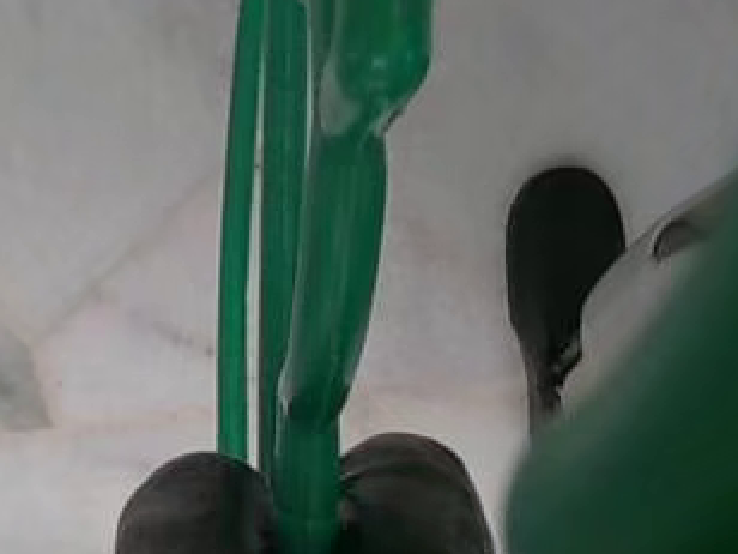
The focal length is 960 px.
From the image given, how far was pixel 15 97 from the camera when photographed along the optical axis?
0.61 metres

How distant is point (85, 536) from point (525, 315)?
0.34 meters

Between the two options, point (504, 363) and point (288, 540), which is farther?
point (504, 363)

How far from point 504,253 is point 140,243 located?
0.23 m

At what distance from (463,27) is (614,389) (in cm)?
45.8

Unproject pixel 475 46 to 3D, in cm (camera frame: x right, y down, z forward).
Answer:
(6.0, -13.2, 59.6)

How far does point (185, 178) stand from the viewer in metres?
0.61

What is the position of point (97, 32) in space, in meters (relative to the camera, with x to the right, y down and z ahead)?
(-0.170, -0.152, 0.599)

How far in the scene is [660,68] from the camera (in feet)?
1.97

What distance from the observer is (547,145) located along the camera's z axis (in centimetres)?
60.5

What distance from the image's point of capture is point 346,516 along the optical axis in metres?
0.08

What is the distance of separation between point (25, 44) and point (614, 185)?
376mm

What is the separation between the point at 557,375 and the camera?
0.59 metres

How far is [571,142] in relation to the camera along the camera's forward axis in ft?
1.99

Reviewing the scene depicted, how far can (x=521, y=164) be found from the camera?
0.61 m

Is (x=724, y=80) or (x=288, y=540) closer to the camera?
(x=288, y=540)

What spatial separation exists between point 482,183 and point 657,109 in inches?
4.17

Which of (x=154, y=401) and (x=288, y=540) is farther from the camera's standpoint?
(x=154, y=401)

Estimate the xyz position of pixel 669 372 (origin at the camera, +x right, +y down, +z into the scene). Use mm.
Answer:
(46, 15, 155)

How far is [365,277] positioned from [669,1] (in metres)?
0.56

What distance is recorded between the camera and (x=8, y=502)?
0.64 meters
